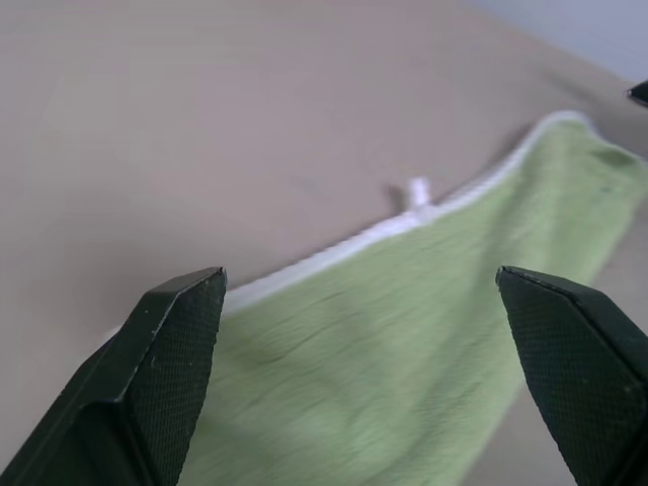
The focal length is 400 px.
Along the camera's viewing axis, pixel (204, 309) is 88 millimeters out.
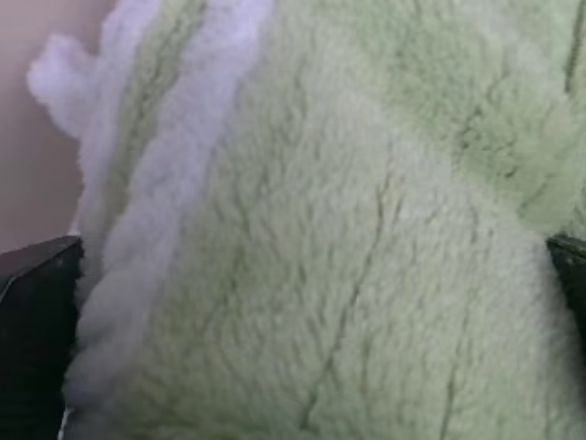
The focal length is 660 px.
Along the camera's viewing axis, pixel (387, 56) is 85 millimeters out.
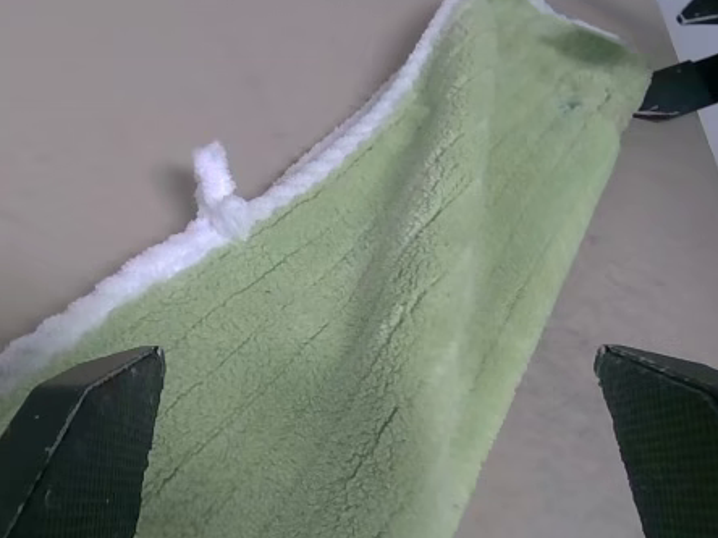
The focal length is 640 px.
Along the camera's viewing axis, pixel (312, 498) is 142 millimeters out.
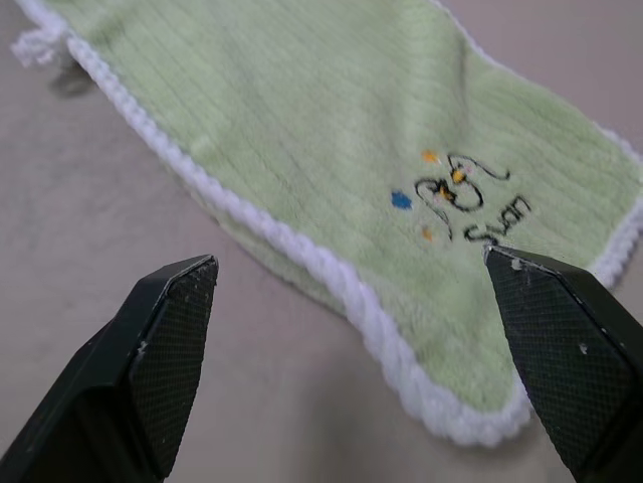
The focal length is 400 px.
Along the camera's viewing axis, pixel (286, 397) is 142 millimeters out.
